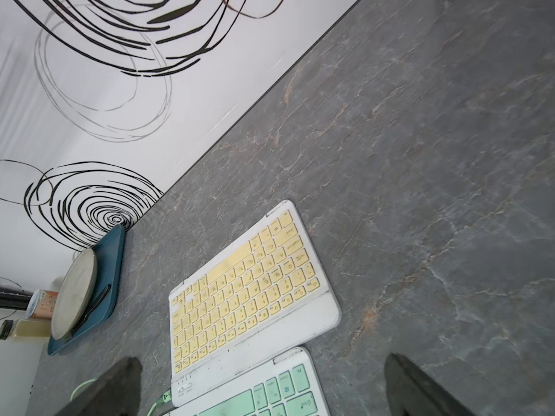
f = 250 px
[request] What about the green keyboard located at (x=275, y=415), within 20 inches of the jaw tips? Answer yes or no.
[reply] yes
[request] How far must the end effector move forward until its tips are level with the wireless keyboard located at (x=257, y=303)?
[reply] 15.8 centimeters
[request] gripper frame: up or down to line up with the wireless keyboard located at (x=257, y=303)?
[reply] down
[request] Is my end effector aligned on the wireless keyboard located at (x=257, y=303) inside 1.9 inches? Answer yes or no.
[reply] no
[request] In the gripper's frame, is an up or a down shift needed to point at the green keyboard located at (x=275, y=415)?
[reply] down
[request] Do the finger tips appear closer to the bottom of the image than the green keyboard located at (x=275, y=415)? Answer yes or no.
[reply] no
